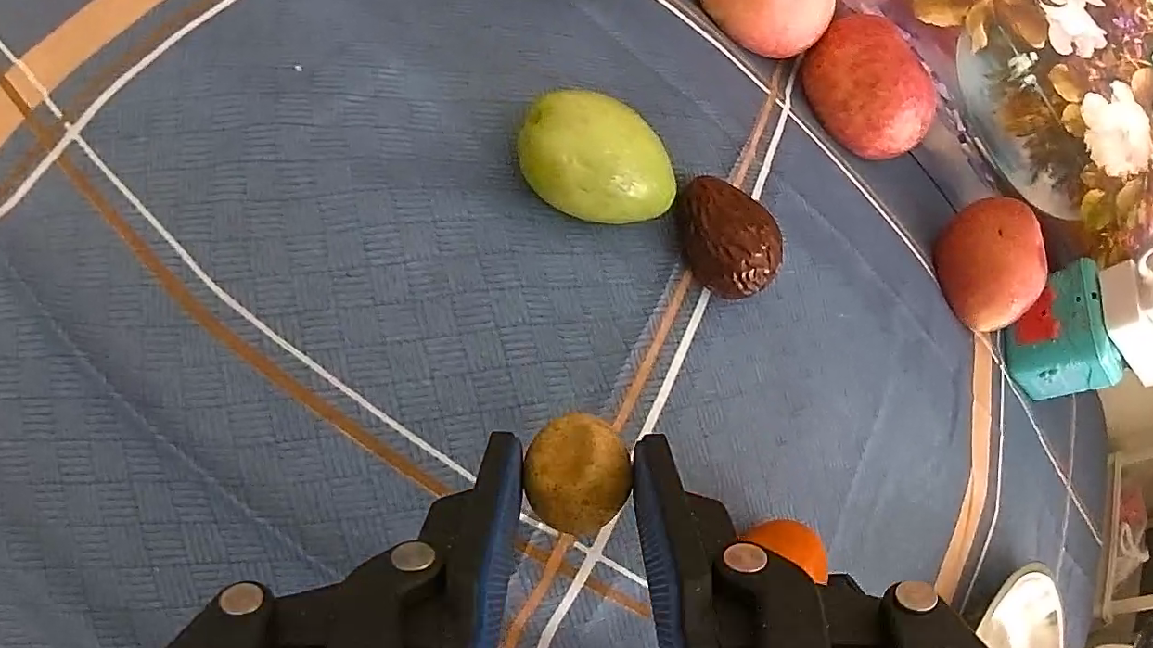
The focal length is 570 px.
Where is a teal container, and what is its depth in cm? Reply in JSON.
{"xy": [1058, 350], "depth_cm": 27.6}
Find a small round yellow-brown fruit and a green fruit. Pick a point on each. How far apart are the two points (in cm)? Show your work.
Small round yellow-brown fruit: at (579, 472), depth ≈ 11.2 cm
Green fruit: at (589, 154), depth ≈ 15.9 cm
Gap across the image ≈ 7.6 cm
Depth gap = 15.9 - 11.2 = 4.7 cm
Distance = sqrt(gap across the image^2 + depth gap^2) = sqrt(7.6^2 + 4.7^2) = 8.9 cm
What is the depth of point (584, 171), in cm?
16.0
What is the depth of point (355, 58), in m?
0.164
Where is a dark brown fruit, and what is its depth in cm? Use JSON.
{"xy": [728, 234], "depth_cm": 18.3}
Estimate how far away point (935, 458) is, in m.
0.232
